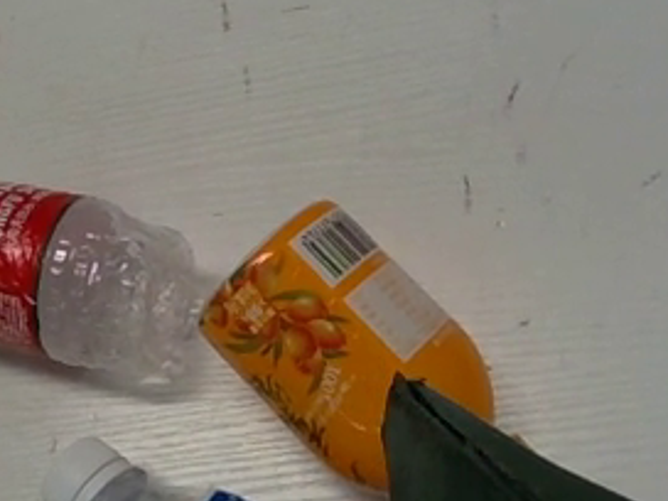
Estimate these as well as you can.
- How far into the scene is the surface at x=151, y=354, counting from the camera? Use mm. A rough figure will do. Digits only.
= 352
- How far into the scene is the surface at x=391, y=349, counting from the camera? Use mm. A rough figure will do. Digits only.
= 291
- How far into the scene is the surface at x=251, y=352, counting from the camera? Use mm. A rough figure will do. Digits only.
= 298
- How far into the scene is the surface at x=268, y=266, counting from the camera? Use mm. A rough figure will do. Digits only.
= 294
